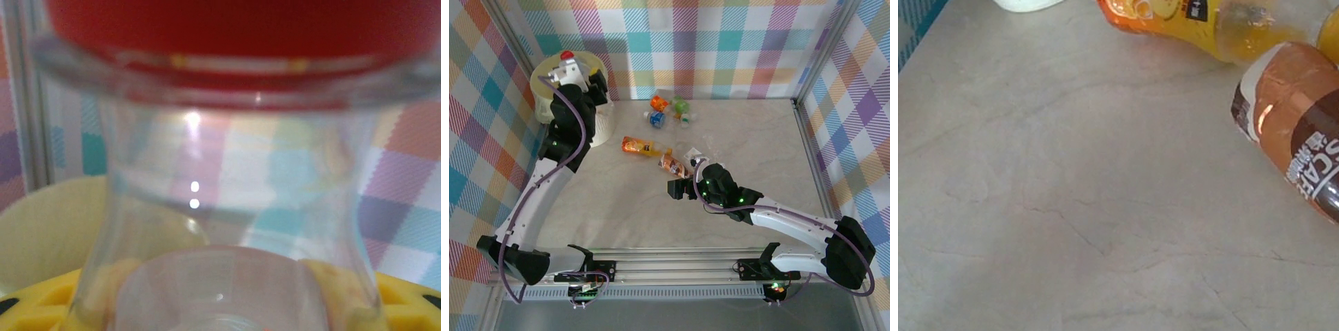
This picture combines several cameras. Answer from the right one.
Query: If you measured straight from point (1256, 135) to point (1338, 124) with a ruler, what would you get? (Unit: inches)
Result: ~1.8 inches
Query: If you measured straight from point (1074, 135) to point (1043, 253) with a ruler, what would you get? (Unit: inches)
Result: ~4.0 inches
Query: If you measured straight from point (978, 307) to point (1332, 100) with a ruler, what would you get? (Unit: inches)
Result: ~10.8 inches
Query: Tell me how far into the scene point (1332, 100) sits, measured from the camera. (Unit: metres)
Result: Maybe 0.225 metres.
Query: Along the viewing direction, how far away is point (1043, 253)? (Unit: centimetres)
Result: 34.0 centimetres.
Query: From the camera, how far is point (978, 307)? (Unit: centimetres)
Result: Roughly 34.5 centimetres from the viewpoint.
